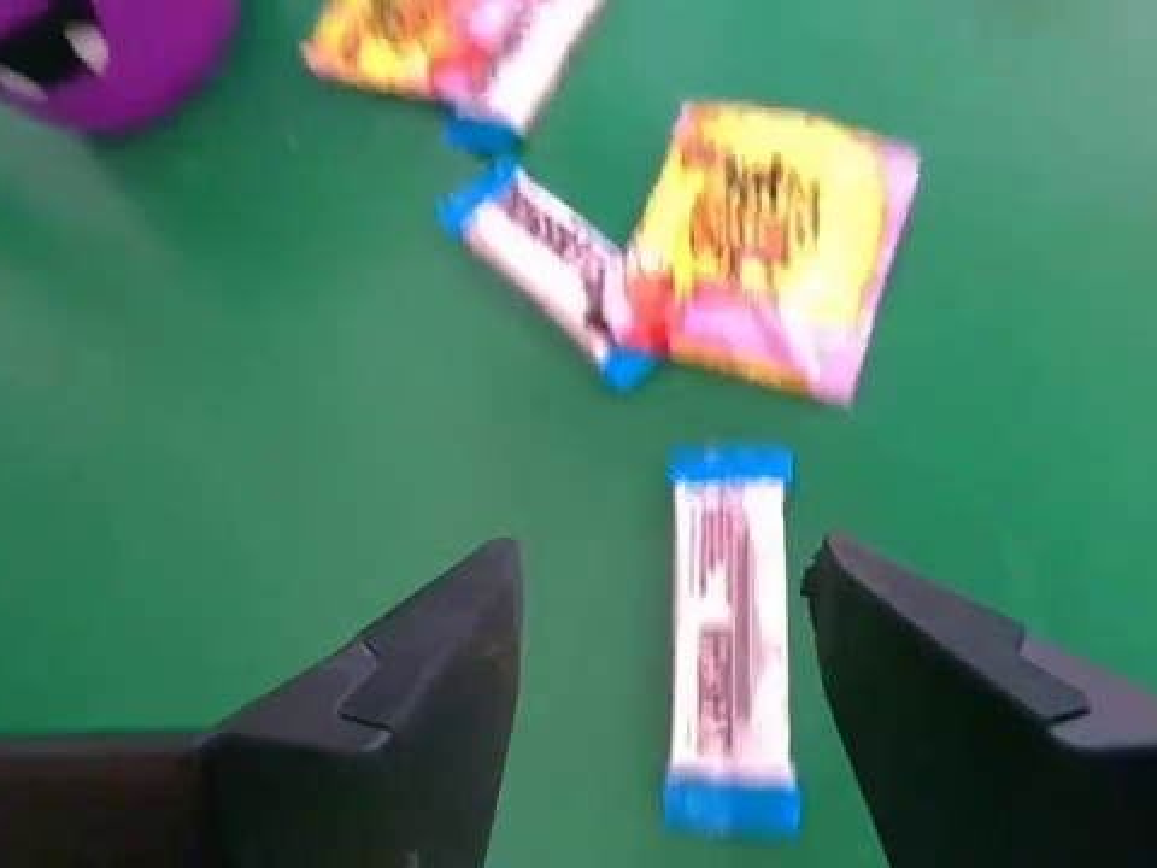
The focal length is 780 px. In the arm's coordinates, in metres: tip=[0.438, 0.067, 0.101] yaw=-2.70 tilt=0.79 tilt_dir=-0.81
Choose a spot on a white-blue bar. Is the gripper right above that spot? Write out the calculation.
White-blue bar: pixel (729, 632)
Where the gripper would land: (759, 643)
Gap right in the picture: about -0.007 m
Gap up in the picture: about 0.003 m
Picture right, in the arm's axes = (cos(yaw), sin(yaw)) = (cos(-2.70), sin(-2.70)) = (-0.904, -0.427)
Picture up, in the arm's axes = (-sin(yaw), cos(yaw)) = (0.427, -0.904)
Move = gap right * picture right + gap up * picture up = -0.007 * (-0.904, -0.427) + 0.003 * (0.427, -0.904) = (0.008, 0.000) m
New position = tip + move = (0.438, 0.067) + (0.008, 0.000) = (0.446, 0.067) m
Distance to move = sqrt(0.008^2 + 0.000^2) = 0.008 m
Lined up (within 0.02 m)? 0.008 < 0.02, so yes
